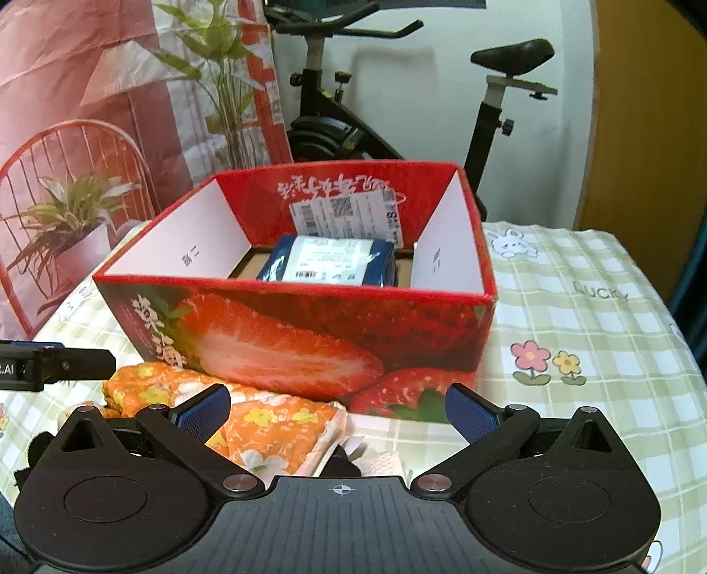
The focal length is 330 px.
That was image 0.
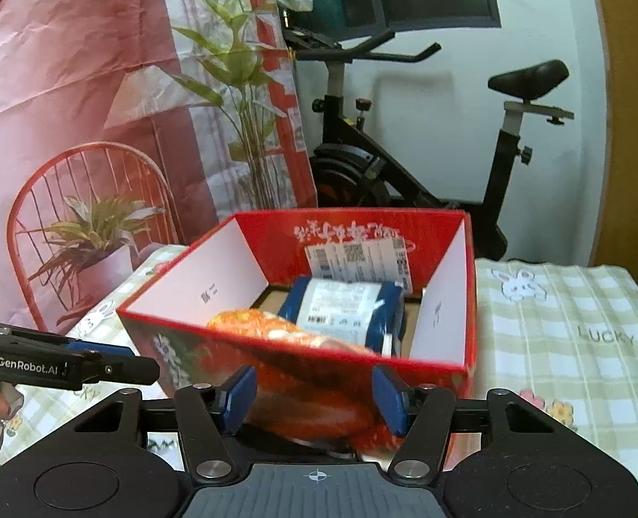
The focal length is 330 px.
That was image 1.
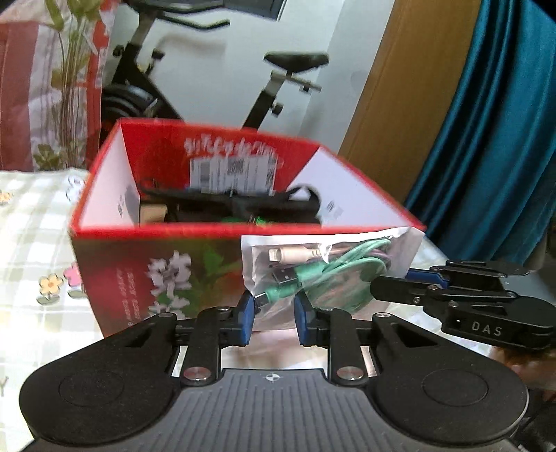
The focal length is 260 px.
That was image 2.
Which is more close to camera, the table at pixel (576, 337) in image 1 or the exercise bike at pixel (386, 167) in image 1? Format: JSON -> {"value": "table"}
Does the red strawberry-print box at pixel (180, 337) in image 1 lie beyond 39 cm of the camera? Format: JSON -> {"value": false}
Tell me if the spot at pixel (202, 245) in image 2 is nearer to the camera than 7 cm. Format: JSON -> {"value": false}
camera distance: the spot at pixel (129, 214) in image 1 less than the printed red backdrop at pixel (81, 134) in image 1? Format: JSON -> {"value": false}
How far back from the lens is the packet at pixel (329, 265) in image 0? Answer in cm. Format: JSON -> {"value_cm": 35.4}
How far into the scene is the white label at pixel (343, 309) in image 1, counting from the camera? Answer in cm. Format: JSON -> {"value_cm": 37.7}
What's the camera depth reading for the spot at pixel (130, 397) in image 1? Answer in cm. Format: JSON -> {"value_cm": 7.8}
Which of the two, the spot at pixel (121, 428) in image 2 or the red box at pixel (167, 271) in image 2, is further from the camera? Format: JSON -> {"value": "red box at pixel (167, 271) in image 2"}
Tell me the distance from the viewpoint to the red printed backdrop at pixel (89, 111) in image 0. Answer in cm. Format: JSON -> {"value_cm": 43.5}
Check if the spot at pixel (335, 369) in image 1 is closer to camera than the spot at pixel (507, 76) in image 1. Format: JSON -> {"value": true}
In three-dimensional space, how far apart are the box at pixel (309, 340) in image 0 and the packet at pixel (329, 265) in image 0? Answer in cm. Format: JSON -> {"value_cm": 16.5}
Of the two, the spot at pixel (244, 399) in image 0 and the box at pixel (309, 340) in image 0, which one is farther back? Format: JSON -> {"value": "spot at pixel (244, 399) in image 0"}
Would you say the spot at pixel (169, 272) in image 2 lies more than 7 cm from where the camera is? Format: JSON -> {"value": true}
